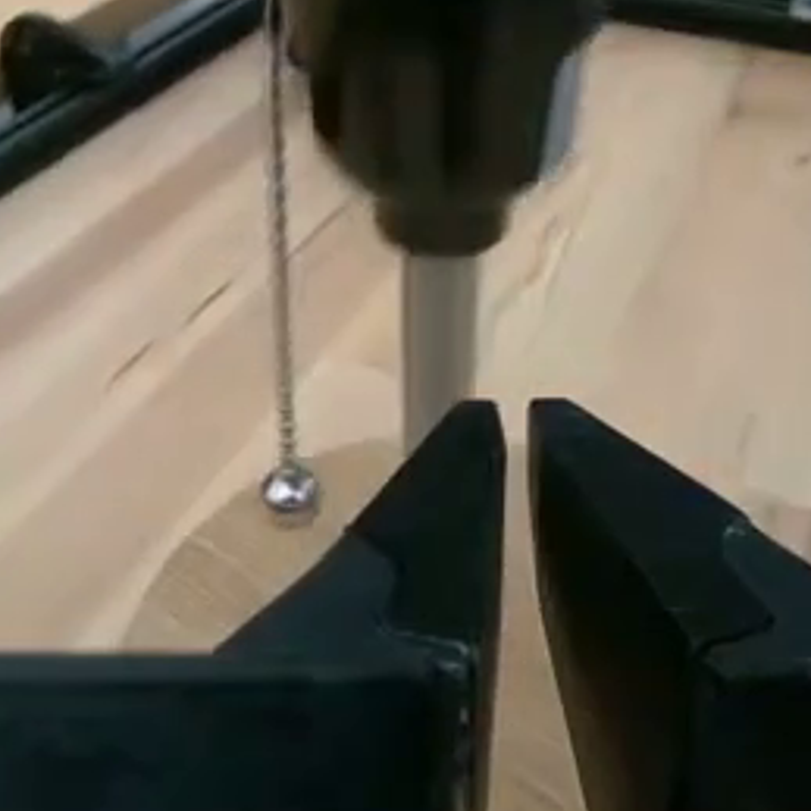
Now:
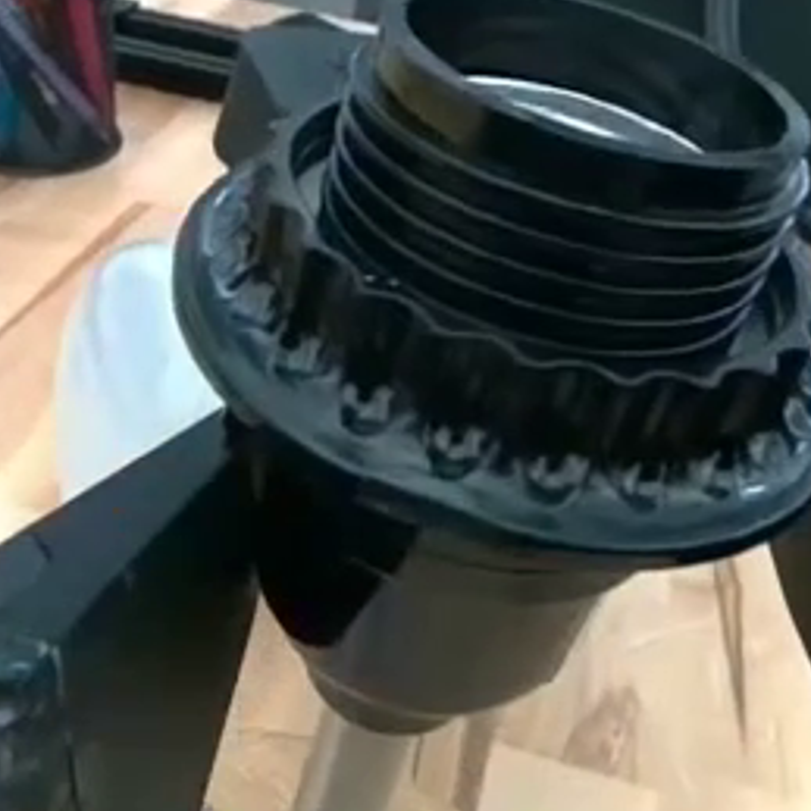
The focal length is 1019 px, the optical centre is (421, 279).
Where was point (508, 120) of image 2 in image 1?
moved
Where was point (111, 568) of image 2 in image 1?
on the gripper
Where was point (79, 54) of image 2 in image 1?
out of view
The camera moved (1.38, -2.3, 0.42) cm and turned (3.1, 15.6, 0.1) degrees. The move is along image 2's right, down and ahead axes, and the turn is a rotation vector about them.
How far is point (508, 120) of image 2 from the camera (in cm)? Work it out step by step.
In image 1: it moved, so can't triangulate
Estimated depth: about 7.0 cm
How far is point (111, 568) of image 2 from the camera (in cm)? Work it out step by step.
In image 1: it moves with the camera, so can't triangulate
Estimated depth: about 6.8 cm
